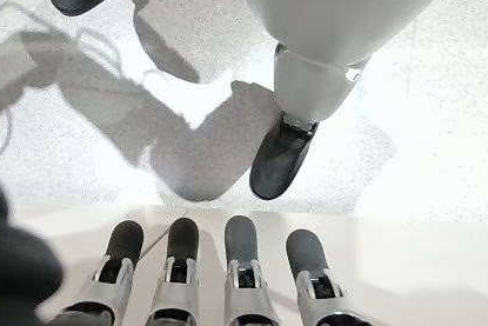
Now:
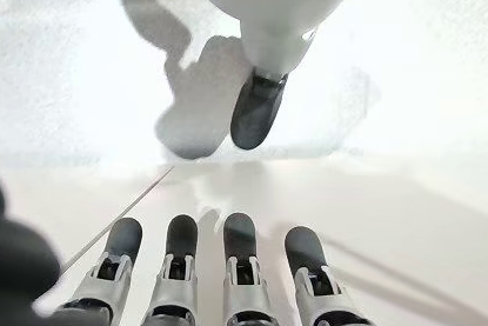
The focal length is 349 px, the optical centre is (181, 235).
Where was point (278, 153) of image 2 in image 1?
[298, 206]
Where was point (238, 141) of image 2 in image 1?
[257, 190]
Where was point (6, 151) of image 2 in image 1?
[10, 178]
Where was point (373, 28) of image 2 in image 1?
[406, 89]
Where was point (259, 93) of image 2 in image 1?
[284, 142]
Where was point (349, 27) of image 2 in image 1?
[382, 85]
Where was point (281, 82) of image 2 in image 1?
[310, 133]
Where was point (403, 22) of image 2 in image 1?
[438, 85]
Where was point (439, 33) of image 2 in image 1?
[475, 99]
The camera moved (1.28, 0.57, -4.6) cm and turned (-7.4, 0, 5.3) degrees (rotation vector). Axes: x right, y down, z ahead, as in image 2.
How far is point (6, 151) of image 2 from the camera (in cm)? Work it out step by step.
Match in image 1: (10, 178)
Lens distortion: small
Corrected for the turn = (10, 178) rotated by (7.4, 0, -5.3) degrees = (-1, 147)
Disparity in x = -1 − 6 = -7 px, too small to triangulate
Depth ≈ 57.5 cm
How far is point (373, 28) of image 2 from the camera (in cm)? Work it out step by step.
Match in image 1: (406, 89)
Lens distortion: small
Corrected for the turn = (406, 89) rotated by (7.4, 0, -5.3) degrees = (404, 10)
Disparity in x = 404 − 373 = 31 px
Pixels from centre = 404 − 181 = 223 px
Depth = (focal length × move right − pixels from centre × move ahead) ÷ disparity = (349 × 1.28 − 223 × (-4.6)) ÷ 31 = (446.72 − (-1025.8)) ÷ 31 = 1472.52 ÷ 31 = 47.5 cm
